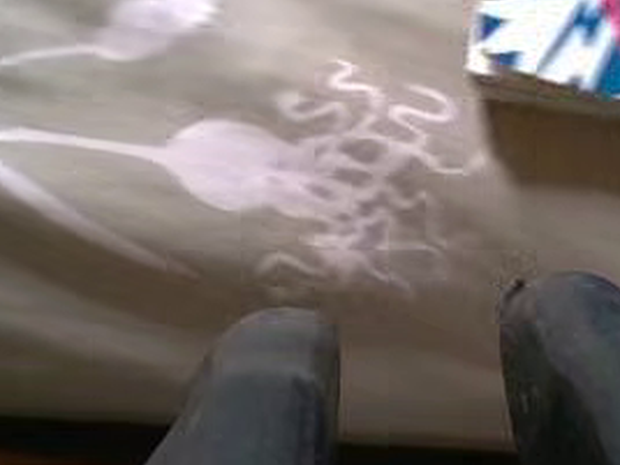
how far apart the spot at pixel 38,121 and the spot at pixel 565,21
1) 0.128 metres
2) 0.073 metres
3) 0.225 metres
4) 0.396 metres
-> 1) 0.128 metres
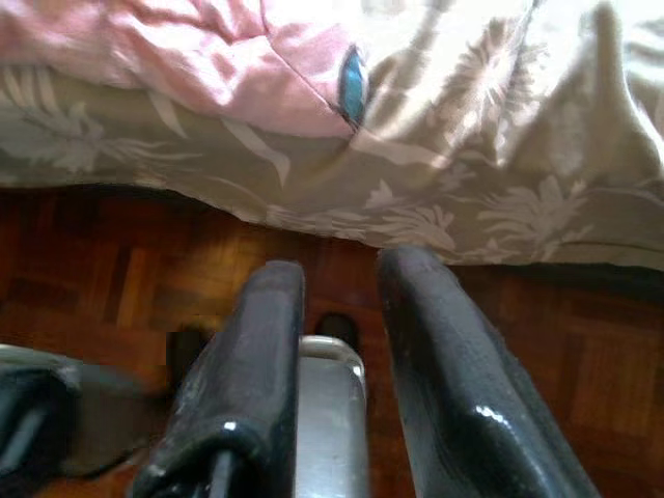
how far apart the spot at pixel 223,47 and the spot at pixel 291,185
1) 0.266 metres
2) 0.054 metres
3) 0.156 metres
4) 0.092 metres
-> 3) 0.156 metres
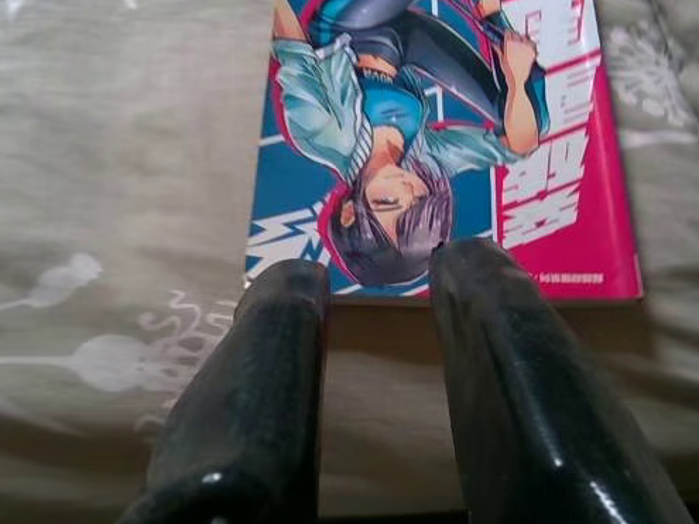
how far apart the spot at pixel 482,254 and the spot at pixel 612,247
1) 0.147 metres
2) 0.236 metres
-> 1) 0.147 metres
